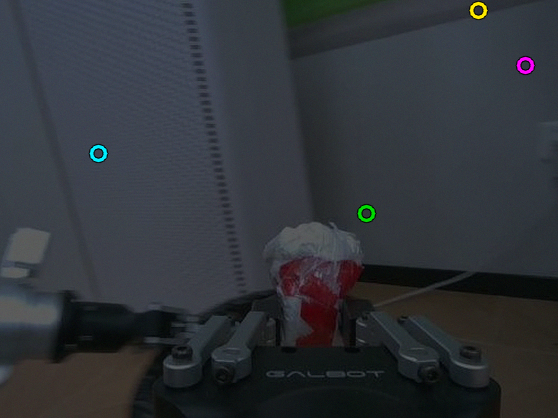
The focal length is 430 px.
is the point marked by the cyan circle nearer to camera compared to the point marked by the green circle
yes
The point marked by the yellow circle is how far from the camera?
Estimated at 95.5 cm.
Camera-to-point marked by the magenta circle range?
The camera is 93.4 cm from the point marked by the magenta circle.
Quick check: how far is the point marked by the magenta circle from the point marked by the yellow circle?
16.3 cm or so.
